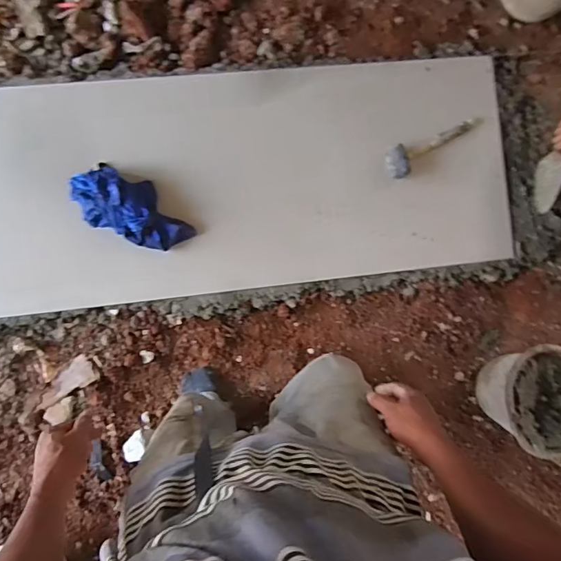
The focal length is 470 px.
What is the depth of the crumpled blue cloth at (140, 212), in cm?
119.2
